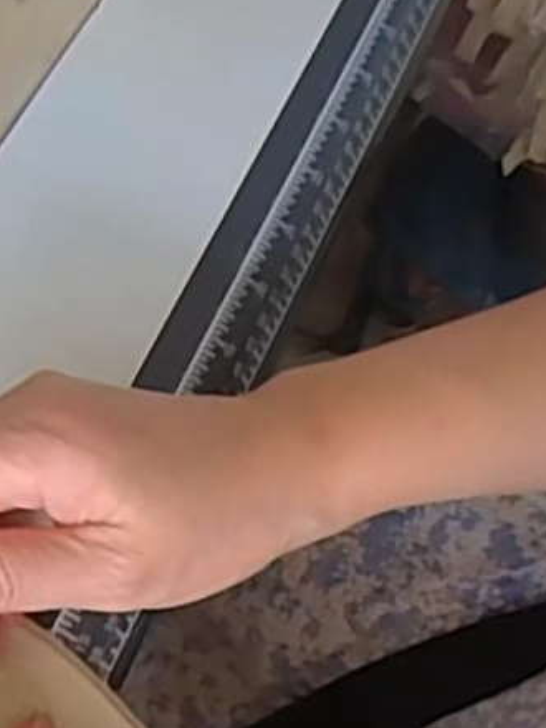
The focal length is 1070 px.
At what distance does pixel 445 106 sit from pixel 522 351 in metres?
0.534

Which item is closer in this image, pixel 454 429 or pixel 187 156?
pixel 454 429

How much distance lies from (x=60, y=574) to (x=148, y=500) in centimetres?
2.7

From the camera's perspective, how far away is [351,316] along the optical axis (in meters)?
1.122

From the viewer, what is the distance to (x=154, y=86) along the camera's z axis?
38.7cm

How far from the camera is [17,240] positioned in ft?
1.126

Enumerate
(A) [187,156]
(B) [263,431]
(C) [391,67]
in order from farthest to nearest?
(C) [391,67]
(A) [187,156]
(B) [263,431]

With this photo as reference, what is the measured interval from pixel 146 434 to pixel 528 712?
23.6cm

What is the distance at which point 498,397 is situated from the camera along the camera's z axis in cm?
29.9

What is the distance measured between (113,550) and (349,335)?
89.9 cm

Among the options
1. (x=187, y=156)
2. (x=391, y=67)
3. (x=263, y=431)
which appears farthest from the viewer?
(x=391, y=67)

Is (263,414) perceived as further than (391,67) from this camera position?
No

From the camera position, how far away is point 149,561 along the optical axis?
254mm

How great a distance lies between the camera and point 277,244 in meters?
0.363

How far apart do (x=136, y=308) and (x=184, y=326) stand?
0.055ft

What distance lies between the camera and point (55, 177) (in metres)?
0.358

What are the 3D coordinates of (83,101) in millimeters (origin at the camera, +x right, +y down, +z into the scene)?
(-68, -94, 377)

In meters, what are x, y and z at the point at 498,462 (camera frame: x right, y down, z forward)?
(0.062, 0.027, 0.306)

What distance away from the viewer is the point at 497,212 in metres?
0.996

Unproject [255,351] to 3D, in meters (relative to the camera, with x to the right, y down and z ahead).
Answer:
(-0.006, -0.004, 0.352)

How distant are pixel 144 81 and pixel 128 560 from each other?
0.665ft

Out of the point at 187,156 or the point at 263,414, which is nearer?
the point at 263,414

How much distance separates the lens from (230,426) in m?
0.279
